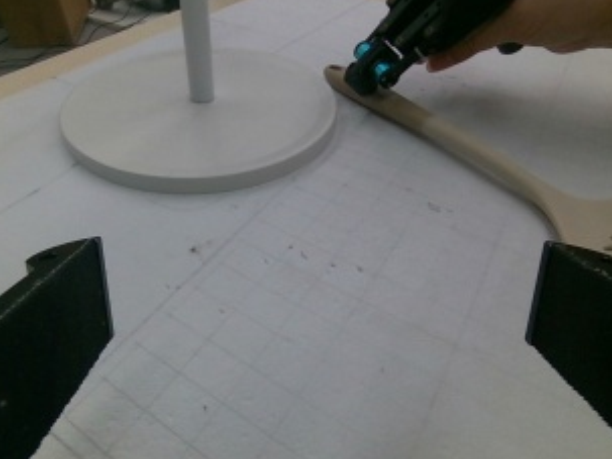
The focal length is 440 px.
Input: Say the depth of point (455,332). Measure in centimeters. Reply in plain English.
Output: It's about 20.5 centimeters away.
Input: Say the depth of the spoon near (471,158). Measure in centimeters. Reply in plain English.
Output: It's about 31.1 centimeters away.
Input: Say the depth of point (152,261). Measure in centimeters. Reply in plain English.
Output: It's about 22.1 centimeters away.
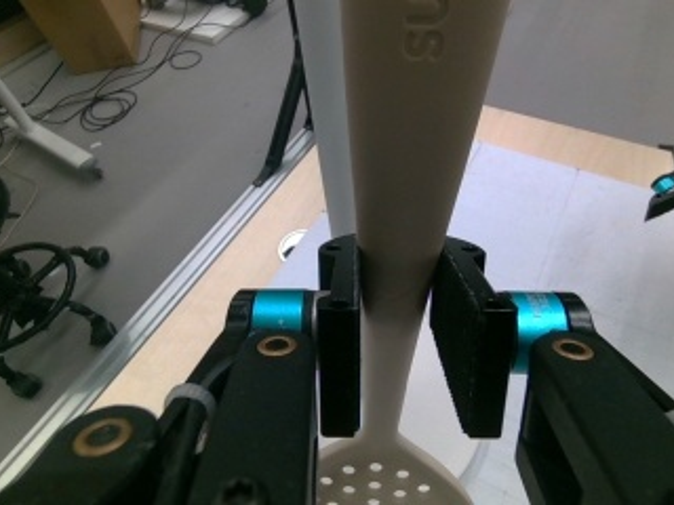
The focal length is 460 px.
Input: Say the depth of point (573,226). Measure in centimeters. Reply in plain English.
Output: It's about 50.3 centimeters away.
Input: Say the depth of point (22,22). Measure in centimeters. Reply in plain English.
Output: It's about 205.1 centimeters away.
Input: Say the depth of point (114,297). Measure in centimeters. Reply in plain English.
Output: It's about 127.2 centimeters away.
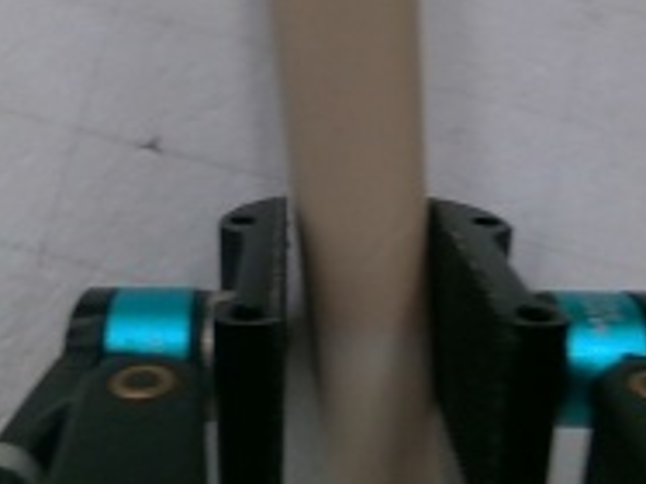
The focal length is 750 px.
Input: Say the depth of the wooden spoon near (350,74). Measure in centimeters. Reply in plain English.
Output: It's about 8.6 centimeters away.
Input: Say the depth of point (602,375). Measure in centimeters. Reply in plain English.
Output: It's about 7.0 centimeters away.
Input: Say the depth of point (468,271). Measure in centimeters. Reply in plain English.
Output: It's about 7.9 centimeters away.
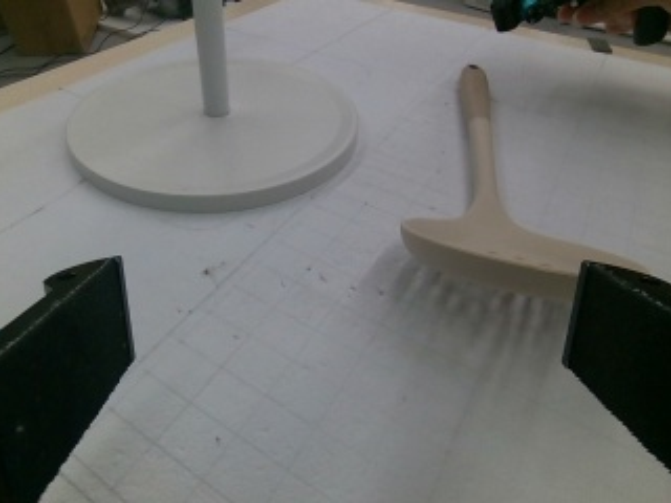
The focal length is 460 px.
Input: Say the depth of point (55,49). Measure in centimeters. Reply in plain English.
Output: It's about 187.4 centimeters away.
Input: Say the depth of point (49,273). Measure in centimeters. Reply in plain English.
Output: It's about 21.5 centimeters away.
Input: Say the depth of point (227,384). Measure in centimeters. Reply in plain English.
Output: It's about 18.1 centimeters away.
